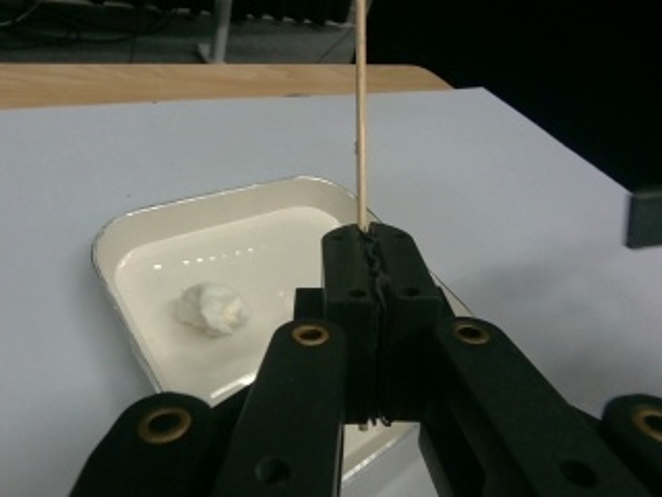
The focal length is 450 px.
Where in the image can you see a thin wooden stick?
(360, 114)

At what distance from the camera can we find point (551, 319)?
27.7 centimetres

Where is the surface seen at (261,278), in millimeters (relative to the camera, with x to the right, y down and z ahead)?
(-36, 15, 229)

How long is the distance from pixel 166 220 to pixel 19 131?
0.117m

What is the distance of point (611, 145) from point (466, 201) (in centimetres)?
53.8

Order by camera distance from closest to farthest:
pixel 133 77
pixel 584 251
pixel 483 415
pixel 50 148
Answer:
pixel 483 415, pixel 50 148, pixel 584 251, pixel 133 77

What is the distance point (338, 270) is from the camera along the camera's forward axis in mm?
87

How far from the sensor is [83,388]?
0.547 feet

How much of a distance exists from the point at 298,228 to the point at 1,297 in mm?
147

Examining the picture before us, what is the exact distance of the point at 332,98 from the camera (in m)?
0.404

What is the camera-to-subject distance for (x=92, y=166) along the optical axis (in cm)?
25.3

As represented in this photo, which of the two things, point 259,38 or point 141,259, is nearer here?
point 141,259

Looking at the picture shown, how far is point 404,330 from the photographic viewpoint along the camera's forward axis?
7.7 cm

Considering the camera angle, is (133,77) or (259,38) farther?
(259,38)

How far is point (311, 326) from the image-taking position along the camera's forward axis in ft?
0.243

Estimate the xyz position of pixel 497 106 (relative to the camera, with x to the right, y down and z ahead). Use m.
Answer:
(0.188, -0.161, 0.512)

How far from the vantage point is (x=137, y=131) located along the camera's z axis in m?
0.287

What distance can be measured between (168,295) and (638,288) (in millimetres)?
324
